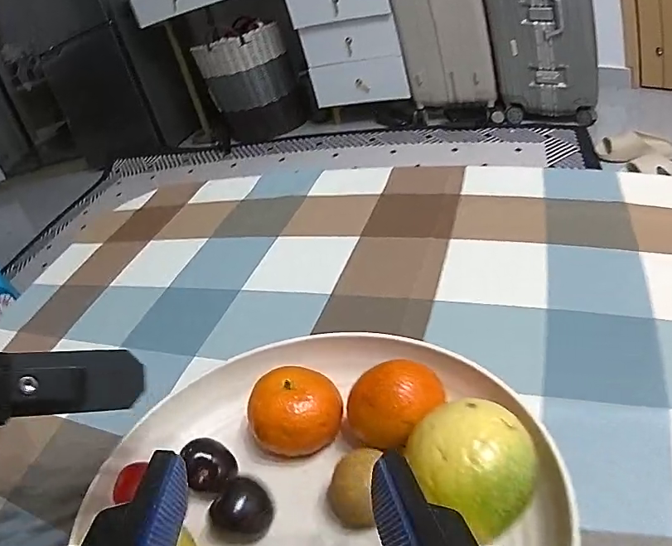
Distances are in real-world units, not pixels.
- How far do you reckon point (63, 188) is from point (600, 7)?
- About 250 centimeters.
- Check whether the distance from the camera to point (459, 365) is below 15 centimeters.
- Nope.
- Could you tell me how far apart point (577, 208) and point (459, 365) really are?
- roughly 20 centimeters
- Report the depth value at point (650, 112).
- Looks like 154 centimeters.
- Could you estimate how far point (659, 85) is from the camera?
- That's 171 centimeters.
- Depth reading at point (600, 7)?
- Somewhere near 162 centimeters.
